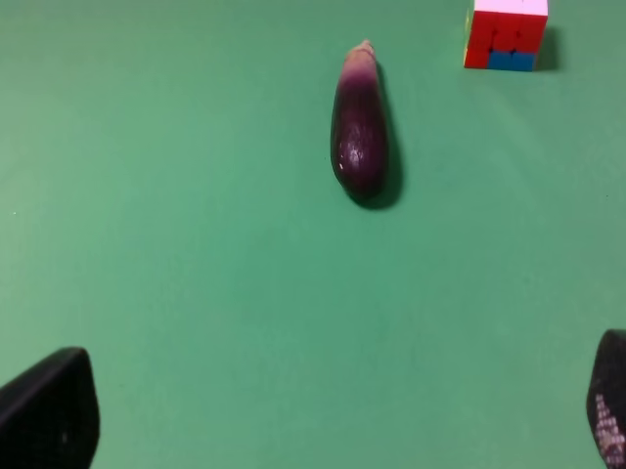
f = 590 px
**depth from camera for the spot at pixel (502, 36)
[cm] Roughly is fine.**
46 cm

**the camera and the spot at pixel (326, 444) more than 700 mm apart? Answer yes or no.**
no

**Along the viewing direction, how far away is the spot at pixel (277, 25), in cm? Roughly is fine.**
53 cm

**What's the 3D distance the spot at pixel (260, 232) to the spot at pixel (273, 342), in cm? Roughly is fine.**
8 cm

